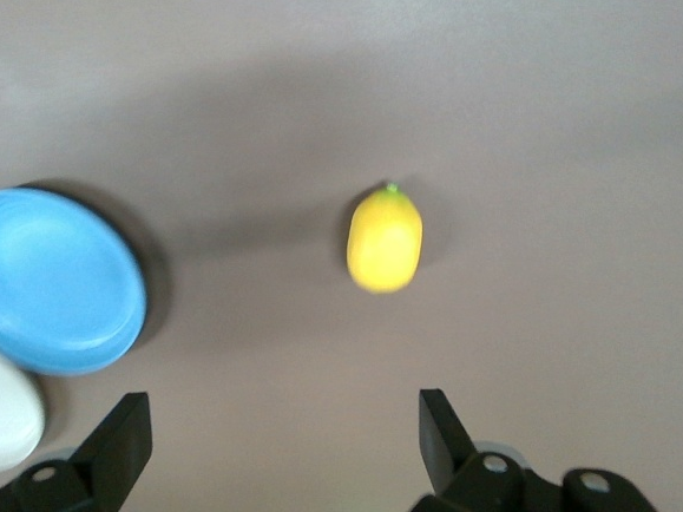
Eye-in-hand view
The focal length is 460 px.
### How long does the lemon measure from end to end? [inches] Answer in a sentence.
Along its longest axis, the lemon measures 3.4 inches.

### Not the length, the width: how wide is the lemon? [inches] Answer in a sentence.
Side to side, the width of the lemon is about 2.3 inches.

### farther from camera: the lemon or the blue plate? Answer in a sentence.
When the lemon and the blue plate are compared by camera distance, the farther is the blue plate.

